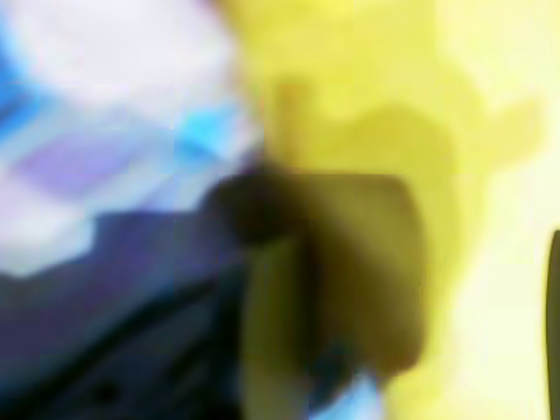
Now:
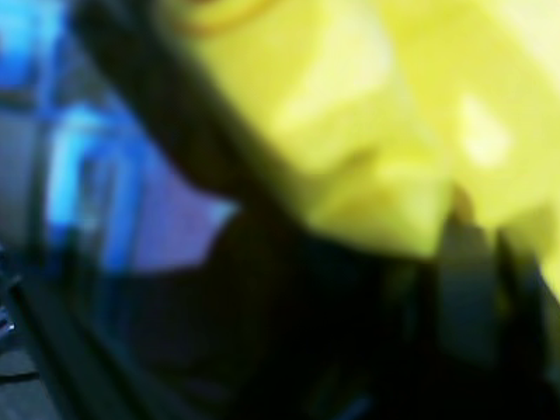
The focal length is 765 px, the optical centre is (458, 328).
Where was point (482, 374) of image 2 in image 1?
moved
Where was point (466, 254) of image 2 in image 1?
moved
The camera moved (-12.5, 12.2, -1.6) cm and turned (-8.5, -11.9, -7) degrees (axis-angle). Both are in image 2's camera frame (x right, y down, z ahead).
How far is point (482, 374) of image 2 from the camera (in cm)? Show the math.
Match in image 1: it moved, so can't triangulate
Estimated depth ≈ 9.1 cm
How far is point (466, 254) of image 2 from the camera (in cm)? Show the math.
Match in image 1: it moved, so can't triangulate
Estimated depth ≈ 10.8 cm
